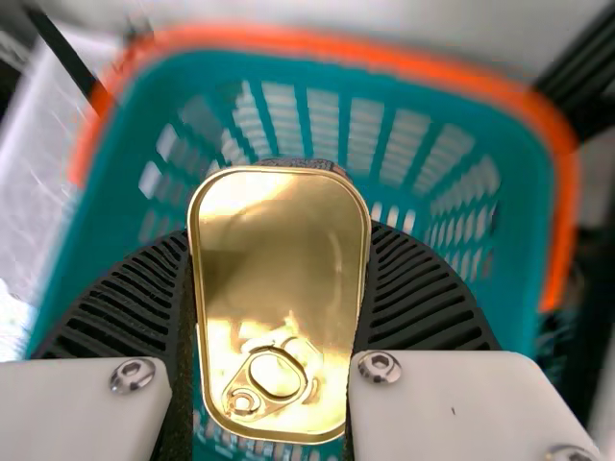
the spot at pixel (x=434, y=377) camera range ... 7 centimetres
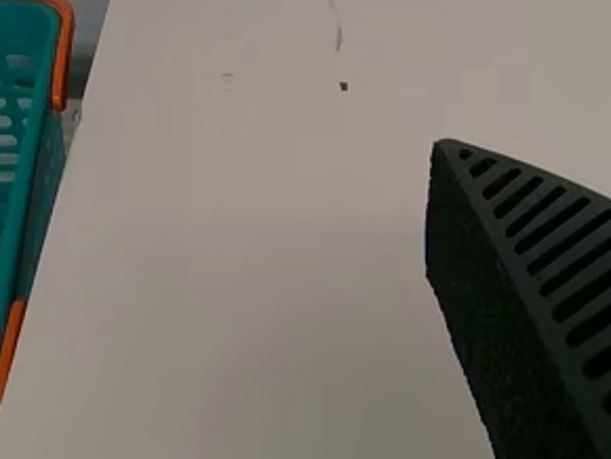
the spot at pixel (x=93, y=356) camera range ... 32 centimetres
